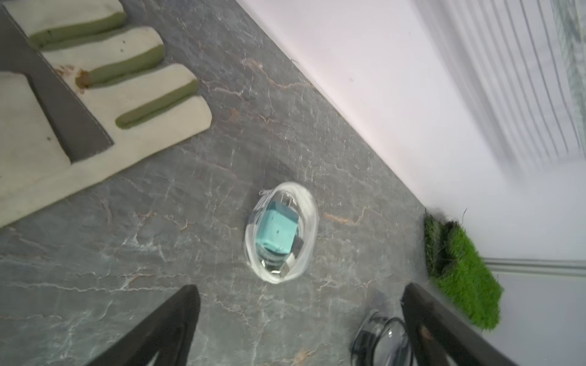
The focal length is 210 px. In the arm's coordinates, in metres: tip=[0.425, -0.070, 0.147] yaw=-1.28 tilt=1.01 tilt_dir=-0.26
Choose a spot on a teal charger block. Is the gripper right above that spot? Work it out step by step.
Teal charger block: at (277, 227)
Going straight down, the gripper lands at: (203, 277)
Gap right in the picture: about 0.062 m
Gap up in the picture: about 0.045 m
Picture right, in the arm's axes = (cos(yaw), sin(yaw)) = (cos(-1.28), sin(-1.28)) = (0.287, -0.958)
Picture up, in the arm's axes = (-sin(yaw), cos(yaw)) = (0.958, 0.287)
Move = gap right * picture right + gap up * picture up = 0.062 * (0.287, -0.958) + 0.045 * (0.958, 0.287) = (0.061, -0.046) m
Target = tip + move = (0.425, -0.070) + (0.061, -0.046) = (0.486, -0.116) m
Distance to move = sqrt(0.061^2 + (-0.046)^2) = 0.076 m
Lined up (within 0.02 m)? 0.076 >= 0.02, so no
